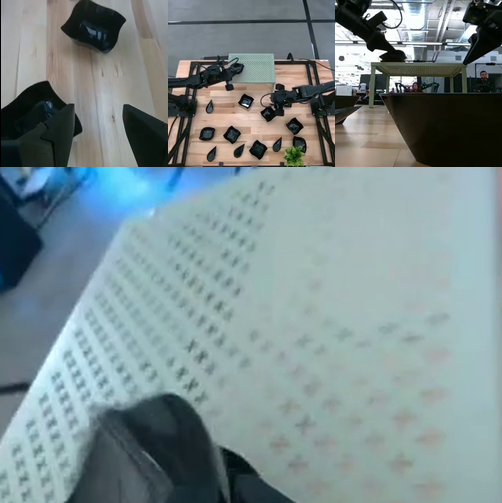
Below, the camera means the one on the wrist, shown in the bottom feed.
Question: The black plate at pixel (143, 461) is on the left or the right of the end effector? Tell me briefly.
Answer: It's left for the black plate at pixel (143, 461).

